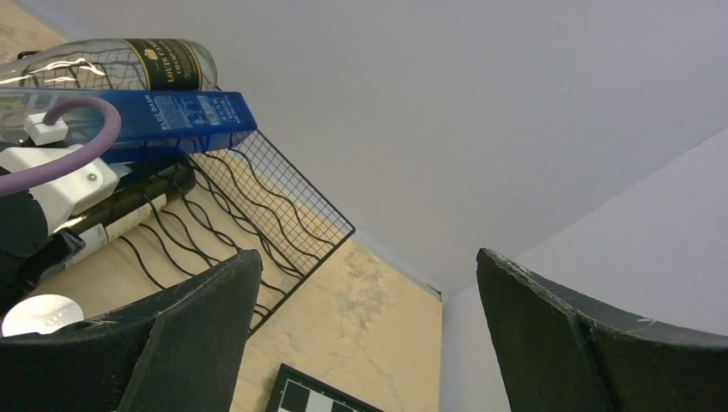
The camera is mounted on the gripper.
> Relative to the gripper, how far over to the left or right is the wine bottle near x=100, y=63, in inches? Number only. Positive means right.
-11.1
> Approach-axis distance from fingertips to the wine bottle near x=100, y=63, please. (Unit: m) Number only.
0.294
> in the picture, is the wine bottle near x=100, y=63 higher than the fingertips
yes
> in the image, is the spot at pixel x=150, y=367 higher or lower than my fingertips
lower
